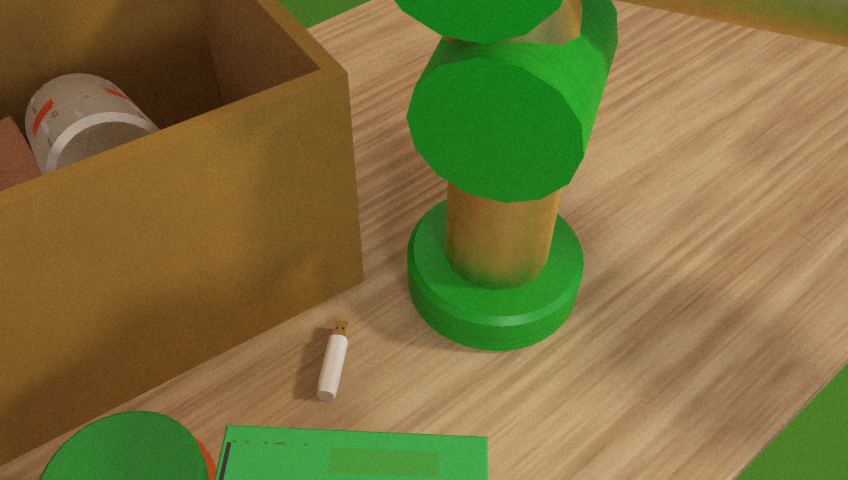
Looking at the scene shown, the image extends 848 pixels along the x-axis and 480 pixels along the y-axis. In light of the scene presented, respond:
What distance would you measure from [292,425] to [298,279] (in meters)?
0.09

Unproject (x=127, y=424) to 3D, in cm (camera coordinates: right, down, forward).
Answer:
(-13.0, 8.1, 34.2)

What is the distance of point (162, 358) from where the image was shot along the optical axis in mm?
448

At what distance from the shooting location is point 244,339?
481 mm

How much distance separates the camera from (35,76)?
0.50 m

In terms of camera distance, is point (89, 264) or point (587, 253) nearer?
point (89, 264)

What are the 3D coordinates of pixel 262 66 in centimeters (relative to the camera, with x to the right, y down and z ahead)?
(-9.7, -10.5, 46.9)

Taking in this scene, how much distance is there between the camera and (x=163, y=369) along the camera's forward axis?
45.5 cm

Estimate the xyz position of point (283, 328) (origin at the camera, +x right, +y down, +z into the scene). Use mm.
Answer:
(-89, 56, 490)

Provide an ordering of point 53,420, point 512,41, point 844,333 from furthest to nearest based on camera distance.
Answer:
point 844,333 > point 53,420 > point 512,41

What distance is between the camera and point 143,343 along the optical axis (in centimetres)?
43.0

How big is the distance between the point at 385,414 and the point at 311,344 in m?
0.07

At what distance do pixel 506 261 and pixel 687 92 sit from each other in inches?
11.66

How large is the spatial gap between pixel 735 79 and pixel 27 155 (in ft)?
1.78

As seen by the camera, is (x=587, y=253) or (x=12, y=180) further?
(x=587, y=253)

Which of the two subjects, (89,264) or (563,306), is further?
(563,306)

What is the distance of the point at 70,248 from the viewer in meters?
0.36

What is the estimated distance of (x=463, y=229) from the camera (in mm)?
441

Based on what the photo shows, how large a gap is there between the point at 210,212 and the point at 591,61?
0.20 m

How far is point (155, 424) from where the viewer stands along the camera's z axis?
13.48 inches

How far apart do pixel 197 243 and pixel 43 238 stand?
0.08m

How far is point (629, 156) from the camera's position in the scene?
0.60 metres

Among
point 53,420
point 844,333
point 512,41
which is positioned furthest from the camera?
point 844,333
